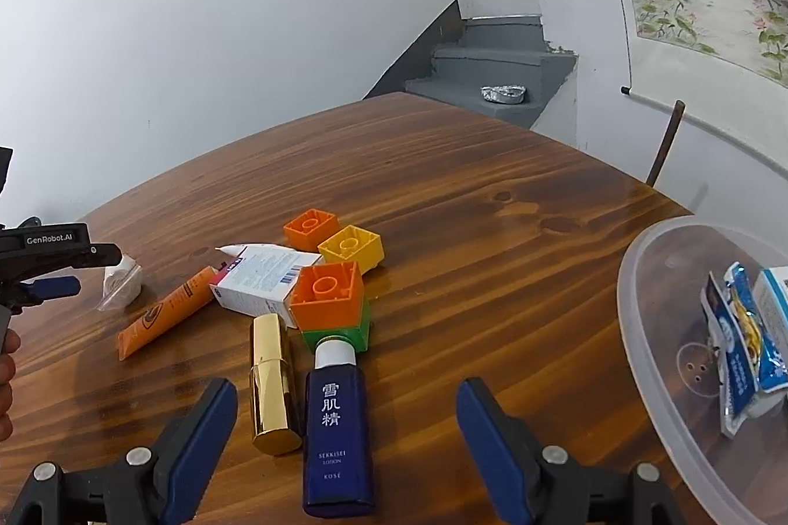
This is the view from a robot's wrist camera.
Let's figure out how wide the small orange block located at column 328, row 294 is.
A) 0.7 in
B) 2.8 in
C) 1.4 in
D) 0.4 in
C) 1.4 in
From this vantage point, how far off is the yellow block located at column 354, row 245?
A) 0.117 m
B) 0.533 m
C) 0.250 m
C) 0.250 m
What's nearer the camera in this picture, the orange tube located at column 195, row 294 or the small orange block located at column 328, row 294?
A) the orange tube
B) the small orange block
B) the small orange block
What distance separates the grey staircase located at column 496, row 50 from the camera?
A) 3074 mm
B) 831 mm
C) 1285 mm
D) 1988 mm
C) 1285 mm
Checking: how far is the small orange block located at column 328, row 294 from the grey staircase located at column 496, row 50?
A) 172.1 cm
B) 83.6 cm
A) 172.1 cm
